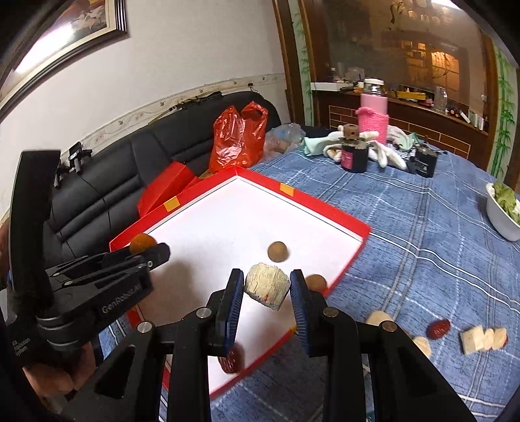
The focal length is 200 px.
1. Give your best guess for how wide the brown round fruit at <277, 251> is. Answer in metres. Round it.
0.02 m or so.
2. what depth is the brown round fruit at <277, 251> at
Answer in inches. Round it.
It's about 8 in away.
